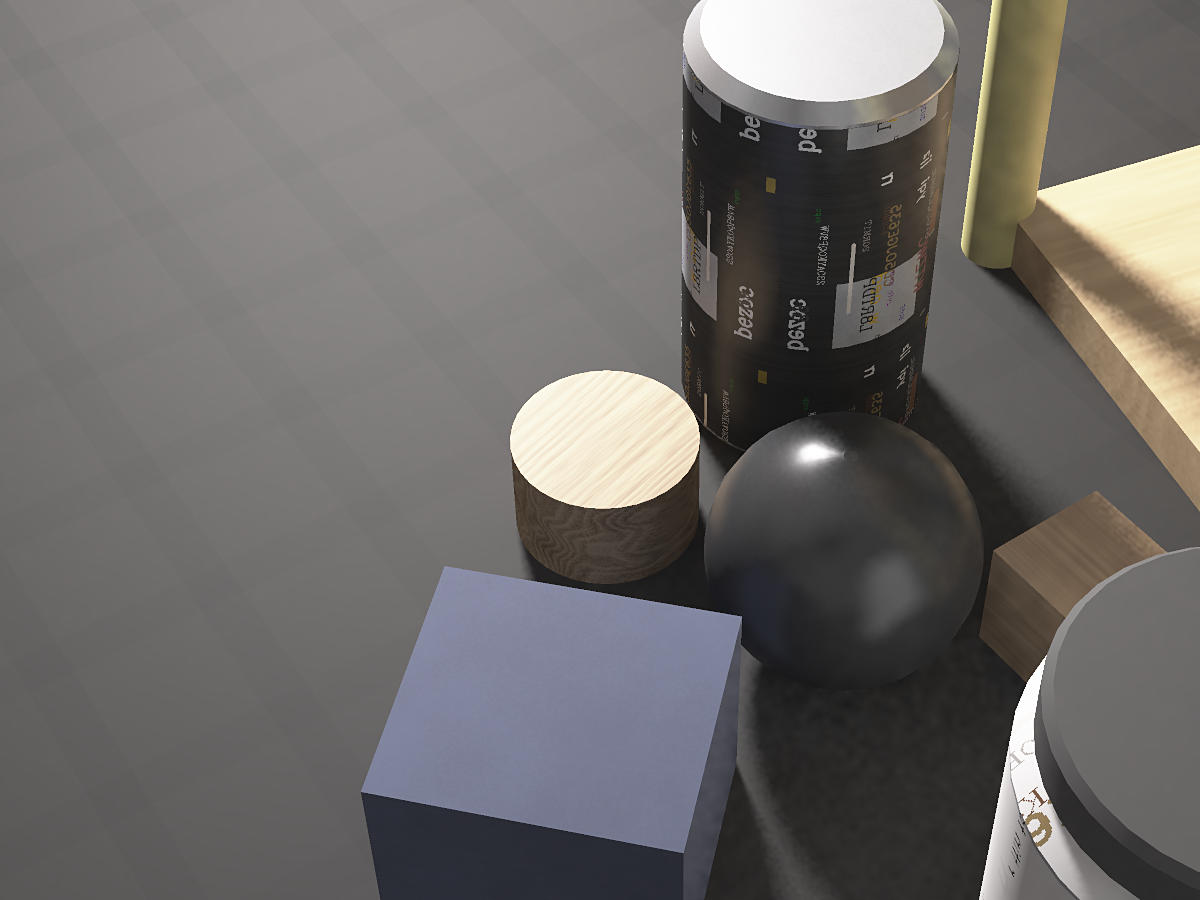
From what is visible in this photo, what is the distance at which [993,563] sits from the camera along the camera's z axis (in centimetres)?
52.8

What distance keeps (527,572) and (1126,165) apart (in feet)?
0.79

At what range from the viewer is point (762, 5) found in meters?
0.53

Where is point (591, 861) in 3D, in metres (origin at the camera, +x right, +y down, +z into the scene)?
(-0.002, 0.085, 0.454)

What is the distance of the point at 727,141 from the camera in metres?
0.52

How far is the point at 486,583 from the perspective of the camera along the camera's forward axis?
49.3 centimetres

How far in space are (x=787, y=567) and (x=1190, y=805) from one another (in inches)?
5.52

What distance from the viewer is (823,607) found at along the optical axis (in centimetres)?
49.6

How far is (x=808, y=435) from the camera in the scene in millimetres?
510

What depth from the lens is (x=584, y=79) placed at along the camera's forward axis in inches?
27.89

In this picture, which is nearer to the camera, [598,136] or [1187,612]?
[1187,612]

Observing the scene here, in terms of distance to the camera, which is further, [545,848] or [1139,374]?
[1139,374]

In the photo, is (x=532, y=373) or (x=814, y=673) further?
(x=532, y=373)

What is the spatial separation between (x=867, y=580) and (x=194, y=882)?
17.0 centimetres

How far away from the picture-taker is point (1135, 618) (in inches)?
15.83

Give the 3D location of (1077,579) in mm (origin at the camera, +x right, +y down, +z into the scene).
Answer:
(113, 31, 519)

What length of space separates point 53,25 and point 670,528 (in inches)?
12.35
